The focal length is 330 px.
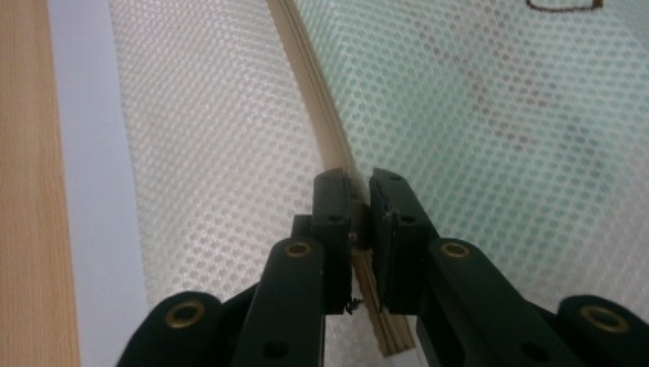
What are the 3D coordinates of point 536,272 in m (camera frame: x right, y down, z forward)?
(0.069, 0.029, 0.107)

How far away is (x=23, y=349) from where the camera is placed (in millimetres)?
146

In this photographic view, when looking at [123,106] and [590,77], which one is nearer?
[590,77]

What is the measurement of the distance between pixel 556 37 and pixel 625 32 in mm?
21

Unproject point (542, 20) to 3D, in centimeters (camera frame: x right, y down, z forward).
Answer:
(8.6, -6.4, 13.0)

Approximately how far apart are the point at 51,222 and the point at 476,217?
0.193m

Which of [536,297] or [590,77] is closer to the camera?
[536,297]

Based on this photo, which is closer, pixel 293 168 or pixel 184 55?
pixel 293 168

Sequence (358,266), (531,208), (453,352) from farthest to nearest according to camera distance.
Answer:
(531,208) > (358,266) > (453,352)

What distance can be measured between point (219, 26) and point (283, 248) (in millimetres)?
128

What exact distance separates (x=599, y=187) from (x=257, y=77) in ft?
0.455

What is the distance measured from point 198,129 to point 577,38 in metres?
0.157

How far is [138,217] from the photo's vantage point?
14.5cm

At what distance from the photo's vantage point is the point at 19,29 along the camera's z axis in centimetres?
20.0

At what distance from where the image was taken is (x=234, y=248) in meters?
0.126

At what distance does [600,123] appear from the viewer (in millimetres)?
121

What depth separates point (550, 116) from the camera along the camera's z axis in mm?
128

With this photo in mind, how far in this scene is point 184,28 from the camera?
160 millimetres

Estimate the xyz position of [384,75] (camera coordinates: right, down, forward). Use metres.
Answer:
(0.025, -0.045, 0.138)

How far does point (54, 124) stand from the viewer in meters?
0.176

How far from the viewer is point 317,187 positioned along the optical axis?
94 mm

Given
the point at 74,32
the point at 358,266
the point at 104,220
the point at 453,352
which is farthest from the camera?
the point at 74,32

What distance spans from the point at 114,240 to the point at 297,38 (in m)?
0.121
